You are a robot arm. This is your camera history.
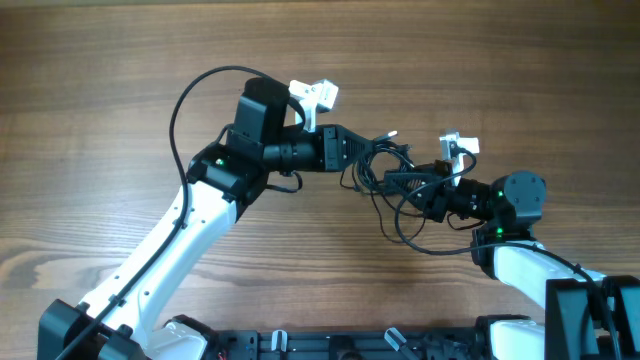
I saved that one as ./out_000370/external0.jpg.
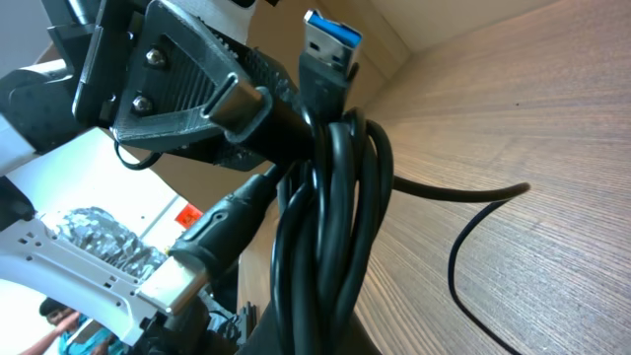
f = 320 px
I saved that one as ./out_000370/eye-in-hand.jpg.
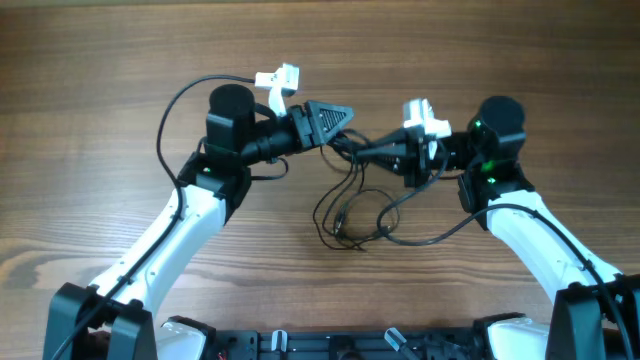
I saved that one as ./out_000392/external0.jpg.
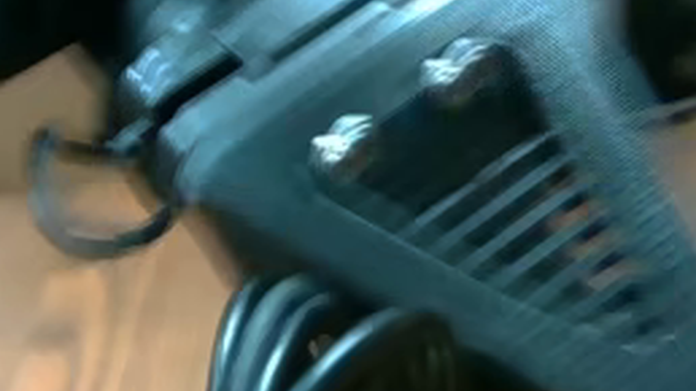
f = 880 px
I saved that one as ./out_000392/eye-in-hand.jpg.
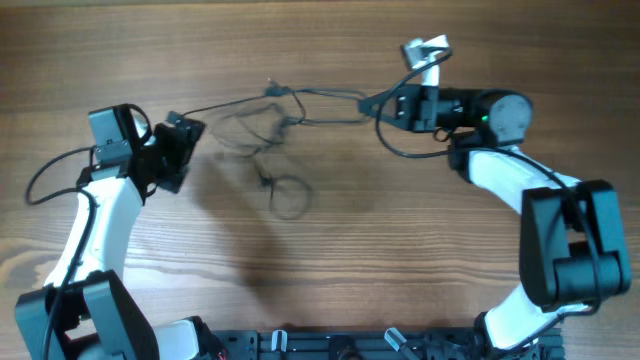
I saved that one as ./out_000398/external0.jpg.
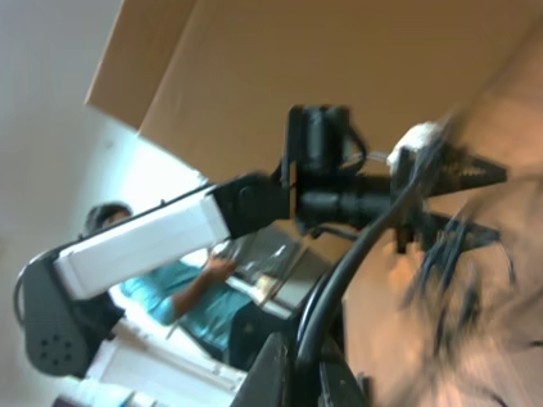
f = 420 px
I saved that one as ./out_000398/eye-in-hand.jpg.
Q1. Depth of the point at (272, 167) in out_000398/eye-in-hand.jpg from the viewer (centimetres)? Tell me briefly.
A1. Its depth is about 96 centimetres.

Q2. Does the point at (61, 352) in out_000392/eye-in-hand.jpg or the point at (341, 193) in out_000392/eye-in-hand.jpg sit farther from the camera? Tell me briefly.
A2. It's the point at (61, 352) in out_000392/eye-in-hand.jpg.

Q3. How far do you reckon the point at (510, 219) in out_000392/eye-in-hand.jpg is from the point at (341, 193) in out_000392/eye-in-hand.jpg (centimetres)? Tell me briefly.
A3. About 2 centimetres.

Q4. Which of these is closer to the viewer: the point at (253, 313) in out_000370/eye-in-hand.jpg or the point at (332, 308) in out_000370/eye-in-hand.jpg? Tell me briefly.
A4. Going with the point at (332, 308) in out_000370/eye-in-hand.jpg.

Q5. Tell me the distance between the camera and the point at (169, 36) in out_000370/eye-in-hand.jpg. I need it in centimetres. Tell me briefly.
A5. 13 centimetres, roughly.

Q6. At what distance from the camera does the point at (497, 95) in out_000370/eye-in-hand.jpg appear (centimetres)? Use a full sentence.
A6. The camera is 46 centimetres from the point at (497, 95) in out_000370/eye-in-hand.jpg.

